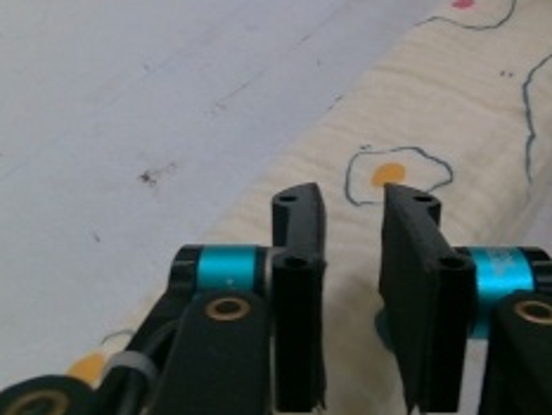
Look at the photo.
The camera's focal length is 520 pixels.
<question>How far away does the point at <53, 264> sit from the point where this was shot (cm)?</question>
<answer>Around 16.2 centimetres.</answer>
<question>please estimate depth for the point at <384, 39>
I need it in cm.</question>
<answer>Around 22.3 centimetres.</answer>
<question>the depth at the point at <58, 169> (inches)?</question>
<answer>Around 7.3 inches.</answer>
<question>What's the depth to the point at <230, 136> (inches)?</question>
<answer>Around 7.5 inches.</answer>
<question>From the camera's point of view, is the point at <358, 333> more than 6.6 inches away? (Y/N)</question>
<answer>N.</answer>
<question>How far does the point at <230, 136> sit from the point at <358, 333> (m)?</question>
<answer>Around 0.107 metres.</answer>
